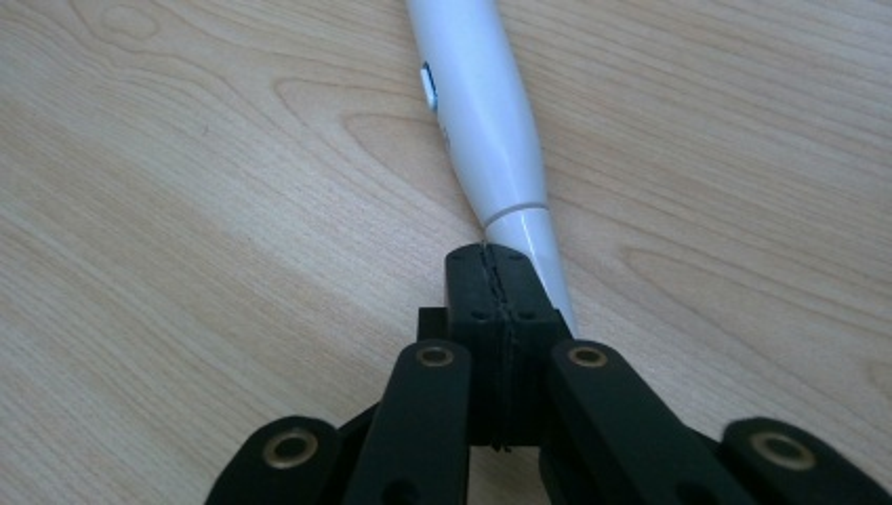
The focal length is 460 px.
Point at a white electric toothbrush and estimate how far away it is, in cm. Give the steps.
Location: (478, 116)
Endpoints: (456, 176), (540, 148)
Size in the image = √((540 - 456)² + (176 - 148)²) = 89 px
Actual size ≈ 2.3 cm
Depth = focal length · actual size / size in the image = 460 · 2.3 / 89 = 11.9 cm
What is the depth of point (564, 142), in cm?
13.1
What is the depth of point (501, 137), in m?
0.115
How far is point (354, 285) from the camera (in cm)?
12.3
